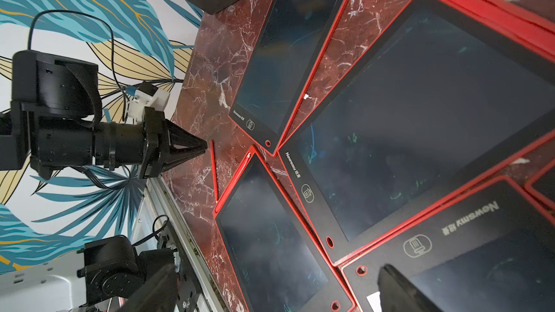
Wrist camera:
The left-right offset of the tablet near [297, 297] with respect to the end effector is 2.2 cm to the right.
The left/right gap between the gripper fingers and the thin red stylus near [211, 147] measures 12.6 cm to the left.
For the jaws to point directly at the tablet near [297, 297], the camera frame direction is down.
From where the picture was taken, the thin red stylus is about 41.4 cm away.
